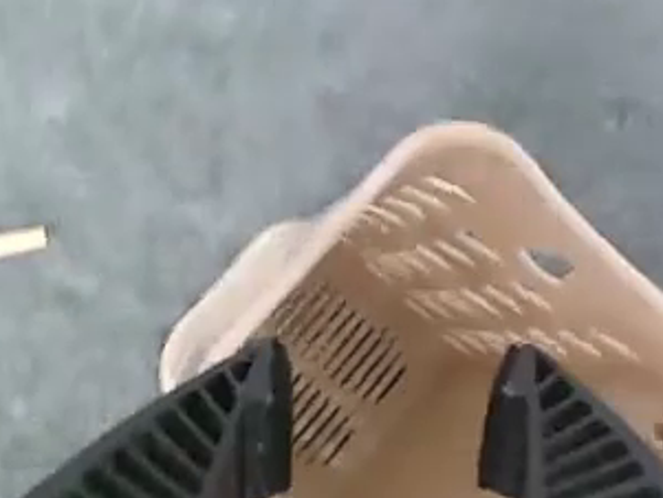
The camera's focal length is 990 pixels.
the depth at point <23, 309>?
A. 15.9cm B. 57.1cm C. 30.1cm D. 8.4cm
C
the depth at point <164, 439>?
A. 48.3cm B. 23.2cm C. 5.3cm D. 11.1cm
D
the depth at point <219, 285>?
A. 30.5cm B. 15.6cm
A
